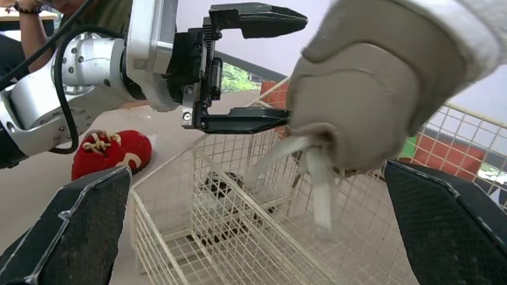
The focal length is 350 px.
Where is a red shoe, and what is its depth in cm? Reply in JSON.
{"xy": [102, 151], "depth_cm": 45.1}
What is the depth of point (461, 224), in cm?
6.7
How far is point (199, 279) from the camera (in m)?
0.331
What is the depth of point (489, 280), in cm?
6.1
